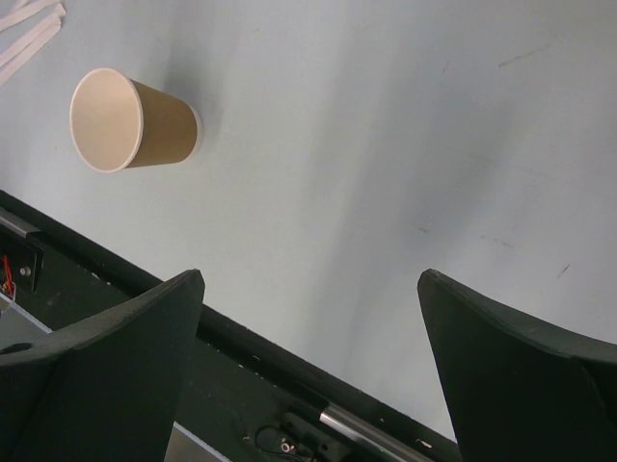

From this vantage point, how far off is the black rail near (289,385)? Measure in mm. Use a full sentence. Along the camera's viewing axis, the black rail near (289,385) is 386 mm out.
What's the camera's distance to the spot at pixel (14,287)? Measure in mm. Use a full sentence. The estimated depth of the spot at pixel (14,287) from the camera is 558 mm.
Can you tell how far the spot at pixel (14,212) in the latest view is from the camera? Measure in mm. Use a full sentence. The depth of the spot at pixel (14,212) in the latest view is 555 mm.
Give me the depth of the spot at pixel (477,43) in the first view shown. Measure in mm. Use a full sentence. Along the camera's viewing axis, the spot at pixel (477,43) in the first view shown is 277 mm out.
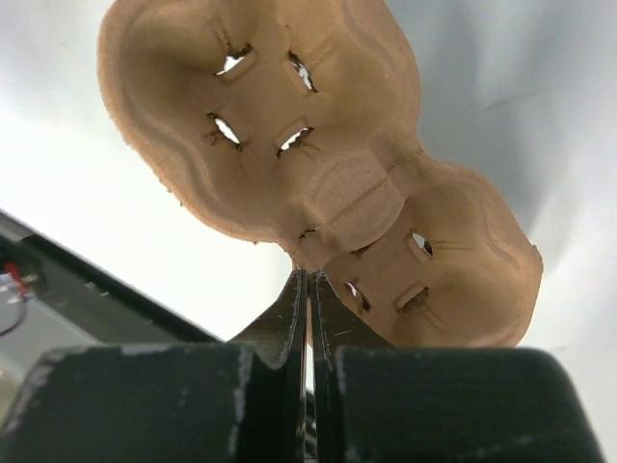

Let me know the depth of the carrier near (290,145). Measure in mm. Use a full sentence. In camera coordinates, the carrier near (290,145) has a depth of 162 mm.
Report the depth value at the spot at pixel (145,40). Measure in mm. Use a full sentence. Looking through the camera, the spot at pixel (145,40) is about 125 mm away.
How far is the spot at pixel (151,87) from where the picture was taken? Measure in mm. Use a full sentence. The spot at pixel (151,87) sits 132 mm from the camera.
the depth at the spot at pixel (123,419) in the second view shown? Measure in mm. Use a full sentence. In camera coordinates, the spot at pixel (123,419) in the second view shown has a depth of 31 mm.
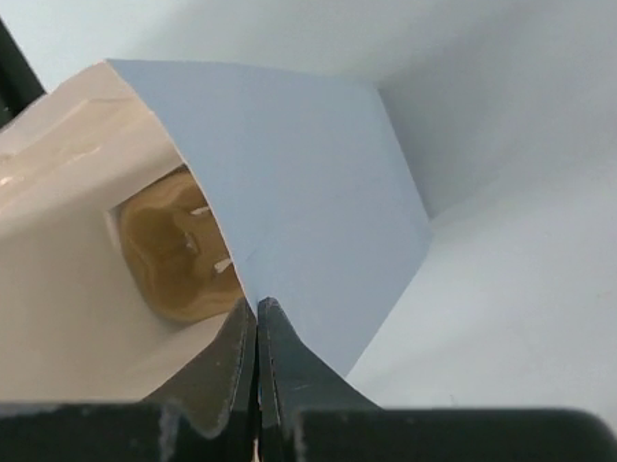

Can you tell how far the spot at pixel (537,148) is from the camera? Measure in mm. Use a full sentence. Seen from the camera, the spot at pixel (537,148) lies at a depth of 373 mm.
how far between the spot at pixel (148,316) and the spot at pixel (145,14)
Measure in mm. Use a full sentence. From the spot at pixel (148,316) to the spot at pixel (145,14) it is 235 mm.
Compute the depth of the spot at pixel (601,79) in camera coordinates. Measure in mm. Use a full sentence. The scene depth at the spot at pixel (601,79) is 358 mm.
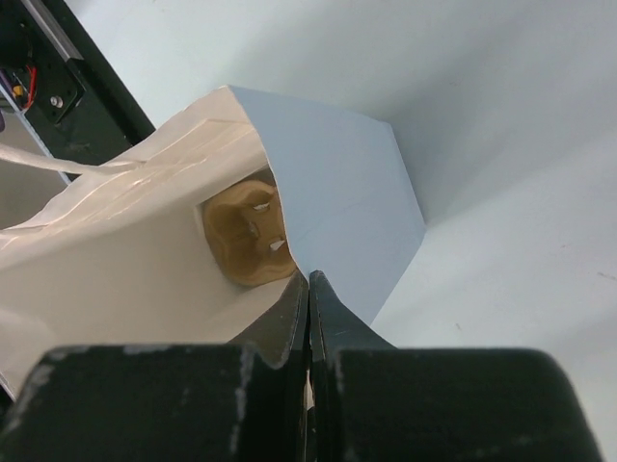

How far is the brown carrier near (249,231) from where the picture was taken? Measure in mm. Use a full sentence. The brown carrier near (249,231) sits 386 mm from the camera.
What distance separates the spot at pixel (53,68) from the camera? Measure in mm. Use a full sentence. The z-distance from the camera to the spot at pixel (53,68) is 465 mm.
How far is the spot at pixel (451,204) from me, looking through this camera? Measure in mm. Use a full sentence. The camera is separated from the spot at pixel (451,204) by 360 mm.
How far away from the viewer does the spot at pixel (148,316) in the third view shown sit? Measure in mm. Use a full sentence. The camera's distance to the spot at pixel (148,316) in the third view shown comes out to 374 mm.
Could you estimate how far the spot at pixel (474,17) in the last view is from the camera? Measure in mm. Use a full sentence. Measured from the camera, the spot at pixel (474,17) in the last view is 314 mm away.
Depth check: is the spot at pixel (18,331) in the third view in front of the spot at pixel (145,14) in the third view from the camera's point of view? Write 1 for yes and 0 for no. 1
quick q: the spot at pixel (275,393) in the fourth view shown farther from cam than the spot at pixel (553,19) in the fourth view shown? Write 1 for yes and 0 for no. 0
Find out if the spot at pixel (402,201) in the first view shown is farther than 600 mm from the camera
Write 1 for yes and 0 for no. 0
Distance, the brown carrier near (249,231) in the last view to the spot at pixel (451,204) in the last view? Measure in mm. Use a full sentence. The segment joining the brown carrier near (249,231) in the last view and the spot at pixel (451,204) in the last view has a length of 201 mm.
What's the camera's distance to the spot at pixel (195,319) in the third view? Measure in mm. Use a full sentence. The depth of the spot at pixel (195,319) in the third view is 381 mm.
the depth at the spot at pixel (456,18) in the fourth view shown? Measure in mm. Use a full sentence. The spot at pixel (456,18) in the fourth view shown sits 318 mm from the camera.
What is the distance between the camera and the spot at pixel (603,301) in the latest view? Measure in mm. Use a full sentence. From where the picture was taken, the spot at pixel (603,301) in the latest view is about 338 mm away.
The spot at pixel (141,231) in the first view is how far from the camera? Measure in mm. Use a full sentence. The spot at pixel (141,231) in the first view appears at a camera distance of 444 mm.
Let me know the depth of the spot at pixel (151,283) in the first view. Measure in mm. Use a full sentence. The camera sees the spot at pixel (151,283) in the first view at a depth of 452 mm.
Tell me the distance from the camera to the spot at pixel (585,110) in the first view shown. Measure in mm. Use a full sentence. Along the camera's viewing axis, the spot at pixel (585,110) in the first view shown is 255 mm out.
